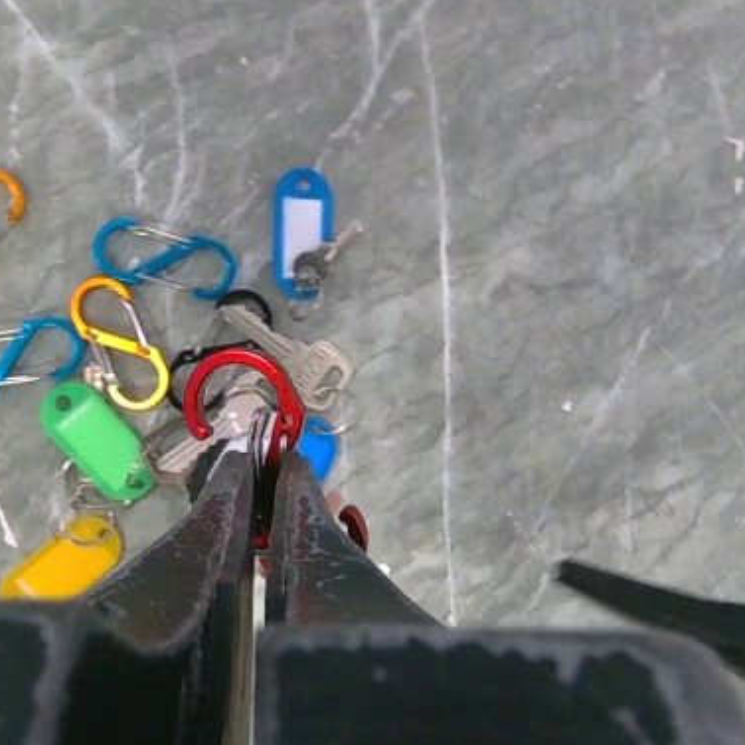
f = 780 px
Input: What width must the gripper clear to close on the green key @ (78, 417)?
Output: That'd be about 2.1 cm.
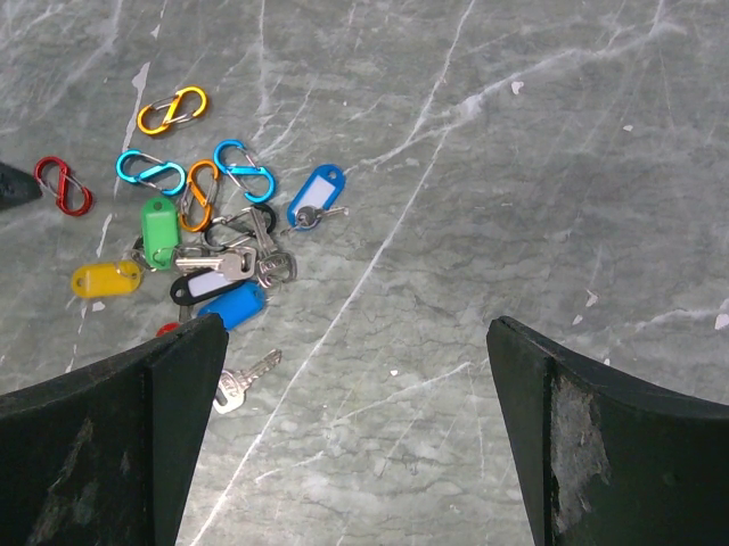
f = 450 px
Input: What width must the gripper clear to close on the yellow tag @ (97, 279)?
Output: That'd be about 2.2 cm.
